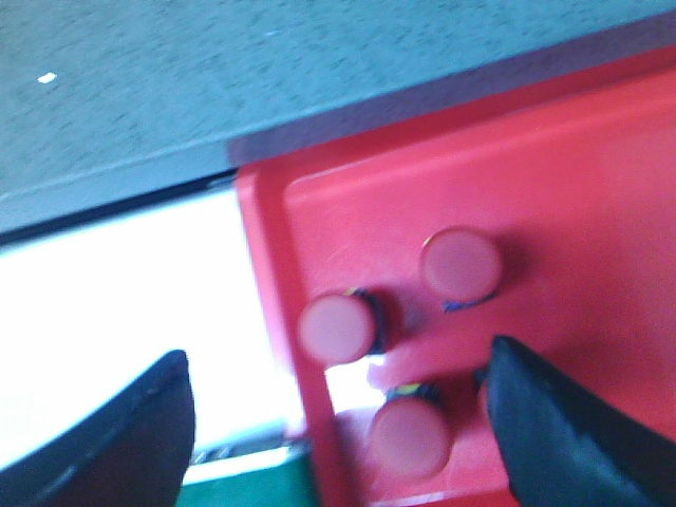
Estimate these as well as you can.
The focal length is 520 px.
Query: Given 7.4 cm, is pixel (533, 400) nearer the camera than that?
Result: No
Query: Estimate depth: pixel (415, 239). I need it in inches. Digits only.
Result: 13
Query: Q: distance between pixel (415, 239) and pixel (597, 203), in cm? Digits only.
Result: 11
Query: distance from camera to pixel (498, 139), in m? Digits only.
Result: 0.32
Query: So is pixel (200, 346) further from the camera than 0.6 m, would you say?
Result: No
